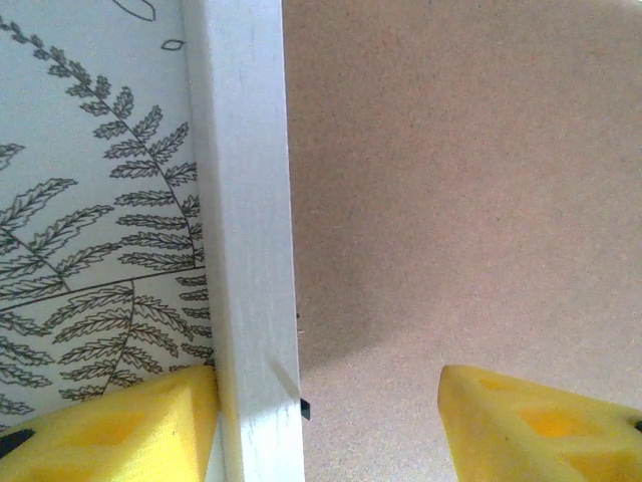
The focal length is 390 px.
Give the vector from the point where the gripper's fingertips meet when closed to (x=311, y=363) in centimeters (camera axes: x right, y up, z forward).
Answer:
(-0.5, 0.1, 1.4)

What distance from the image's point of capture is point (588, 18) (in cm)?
14.3

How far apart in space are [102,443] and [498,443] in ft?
0.220

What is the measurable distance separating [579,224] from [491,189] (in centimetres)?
5.5

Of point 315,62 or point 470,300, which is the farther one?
point 470,300

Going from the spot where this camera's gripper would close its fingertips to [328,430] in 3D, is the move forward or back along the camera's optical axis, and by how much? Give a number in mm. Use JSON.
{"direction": "forward", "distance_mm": 21}

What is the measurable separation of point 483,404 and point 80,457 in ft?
0.221

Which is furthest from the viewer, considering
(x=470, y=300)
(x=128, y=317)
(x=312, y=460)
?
(x=470, y=300)

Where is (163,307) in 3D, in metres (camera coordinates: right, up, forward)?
(-0.036, -0.015, 0.087)

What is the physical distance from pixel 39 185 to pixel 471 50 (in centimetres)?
12.2

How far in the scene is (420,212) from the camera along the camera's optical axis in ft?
0.397

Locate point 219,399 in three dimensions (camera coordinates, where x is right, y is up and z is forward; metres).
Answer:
(-0.025, -0.038, 0.093)

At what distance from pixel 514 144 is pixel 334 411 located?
0.108 metres

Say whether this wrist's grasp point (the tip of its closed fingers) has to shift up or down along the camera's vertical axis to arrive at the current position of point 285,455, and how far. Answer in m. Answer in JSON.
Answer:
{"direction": "down", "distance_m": 0.019}

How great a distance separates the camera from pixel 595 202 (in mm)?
164

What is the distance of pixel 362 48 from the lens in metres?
0.103

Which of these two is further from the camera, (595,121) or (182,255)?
(595,121)

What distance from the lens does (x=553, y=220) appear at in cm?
15.3

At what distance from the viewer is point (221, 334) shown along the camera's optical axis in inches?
3.48

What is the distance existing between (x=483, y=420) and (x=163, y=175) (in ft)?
0.261

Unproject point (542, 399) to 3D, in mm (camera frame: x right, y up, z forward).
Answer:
(40, -29, 72)

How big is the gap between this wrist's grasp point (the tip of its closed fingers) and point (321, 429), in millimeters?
28

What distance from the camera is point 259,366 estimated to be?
9.1 cm

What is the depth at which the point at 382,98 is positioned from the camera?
108 millimetres

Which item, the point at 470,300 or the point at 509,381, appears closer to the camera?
the point at 509,381

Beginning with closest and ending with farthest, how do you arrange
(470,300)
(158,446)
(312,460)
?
1. (158,446)
2. (312,460)
3. (470,300)

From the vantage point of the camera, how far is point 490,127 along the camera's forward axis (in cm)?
13.1
